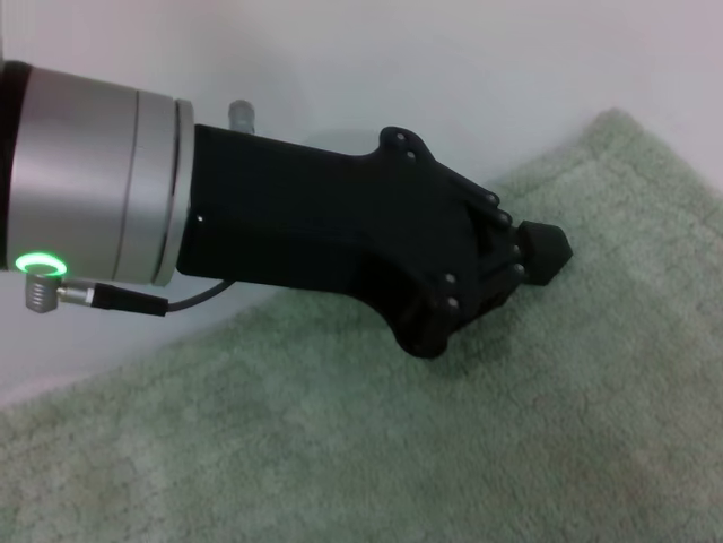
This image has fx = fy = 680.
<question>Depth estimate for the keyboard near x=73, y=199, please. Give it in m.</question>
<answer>I can't find the keyboard in this picture.</answer>
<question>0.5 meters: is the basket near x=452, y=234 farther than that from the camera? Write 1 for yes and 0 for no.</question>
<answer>No basket in view, so I can't say.</answer>
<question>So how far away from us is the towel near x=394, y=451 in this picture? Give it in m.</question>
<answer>0.226 meters.</answer>
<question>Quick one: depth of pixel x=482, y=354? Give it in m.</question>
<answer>0.243 meters.</answer>
